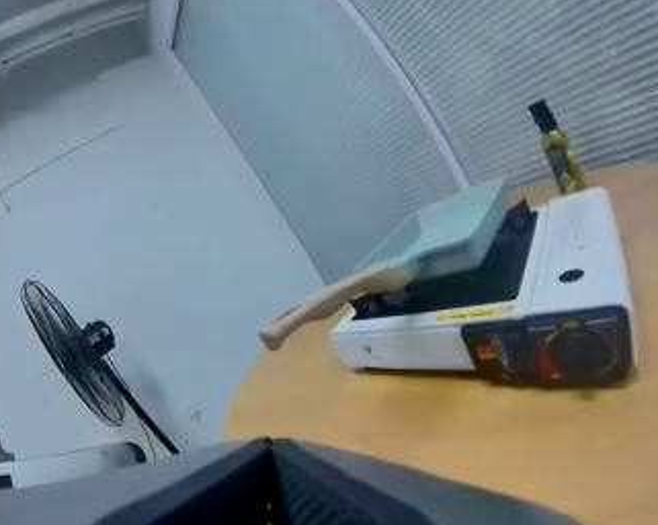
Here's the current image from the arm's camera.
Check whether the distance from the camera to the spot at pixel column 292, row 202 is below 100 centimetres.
No
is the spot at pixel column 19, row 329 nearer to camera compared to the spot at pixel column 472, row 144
No
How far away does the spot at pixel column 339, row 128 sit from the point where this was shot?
122 centimetres
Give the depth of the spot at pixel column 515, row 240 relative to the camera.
37 centimetres
